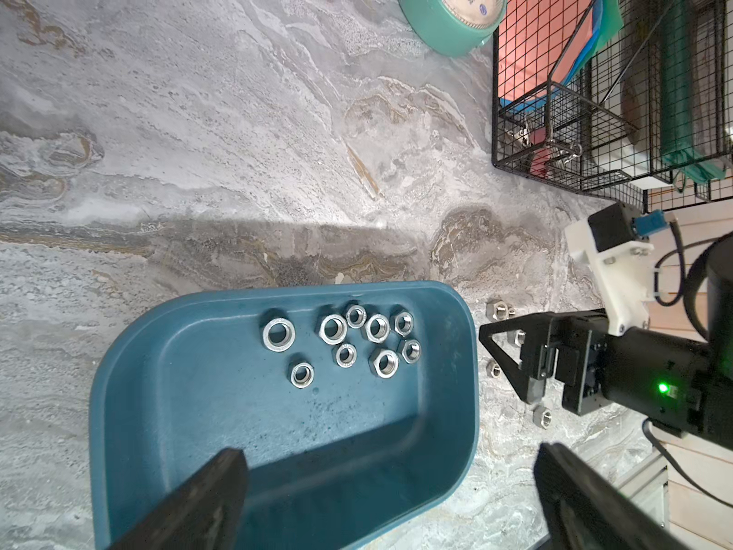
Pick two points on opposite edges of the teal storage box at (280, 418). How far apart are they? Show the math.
True size ≈ 24.6 cm
Opposite edges: (89, 428), (477, 409)
Size in pixels = sqrt((477 - 89)^2 + (428 - 409)^2) = 388 px
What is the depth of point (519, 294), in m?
0.387
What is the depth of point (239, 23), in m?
0.230
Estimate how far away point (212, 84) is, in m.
0.221
